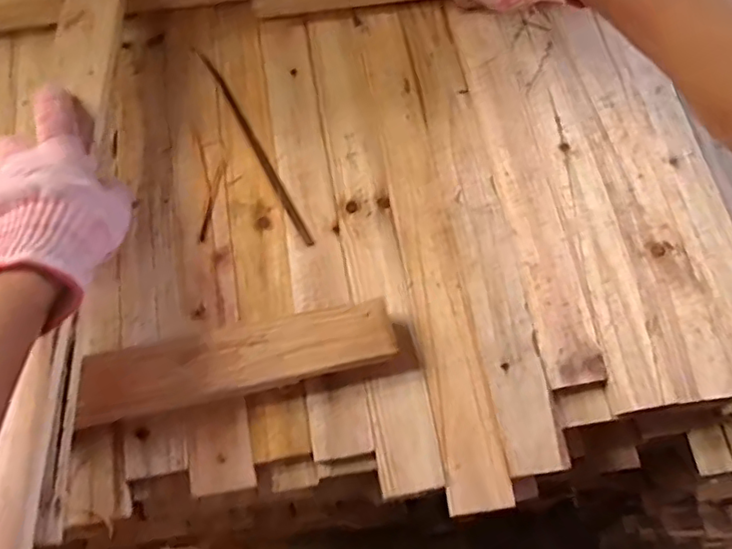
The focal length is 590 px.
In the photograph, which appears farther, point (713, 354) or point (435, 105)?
point (435, 105)

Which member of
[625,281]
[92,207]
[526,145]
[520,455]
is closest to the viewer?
[92,207]

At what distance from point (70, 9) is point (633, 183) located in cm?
45.7

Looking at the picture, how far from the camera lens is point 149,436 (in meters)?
0.404

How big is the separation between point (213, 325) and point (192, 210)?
0.318ft

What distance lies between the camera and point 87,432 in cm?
39.6

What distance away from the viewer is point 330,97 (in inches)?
19.87

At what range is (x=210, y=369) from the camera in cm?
38.7

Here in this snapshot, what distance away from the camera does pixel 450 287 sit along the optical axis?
43.7cm

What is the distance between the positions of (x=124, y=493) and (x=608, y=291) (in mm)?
364

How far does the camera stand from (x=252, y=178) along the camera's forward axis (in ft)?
1.556

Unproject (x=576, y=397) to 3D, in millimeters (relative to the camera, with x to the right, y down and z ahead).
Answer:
(149, 87, 421)

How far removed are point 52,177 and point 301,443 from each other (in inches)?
9.01

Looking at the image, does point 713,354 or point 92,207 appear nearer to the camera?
point 92,207

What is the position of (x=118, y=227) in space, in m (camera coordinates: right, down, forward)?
(-0.158, -0.030, 0.380)

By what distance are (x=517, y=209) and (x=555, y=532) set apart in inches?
40.07

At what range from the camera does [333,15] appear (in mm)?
529

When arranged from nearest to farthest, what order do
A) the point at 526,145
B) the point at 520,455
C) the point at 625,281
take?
the point at 520,455 < the point at 625,281 < the point at 526,145

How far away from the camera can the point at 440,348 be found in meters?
0.421

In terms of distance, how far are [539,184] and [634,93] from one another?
12.1 cm

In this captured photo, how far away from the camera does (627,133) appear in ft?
1.568

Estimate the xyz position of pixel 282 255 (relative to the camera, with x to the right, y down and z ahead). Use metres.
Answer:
(-0.064, -0.014, 0.452)

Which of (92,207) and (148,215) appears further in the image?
(148,215)
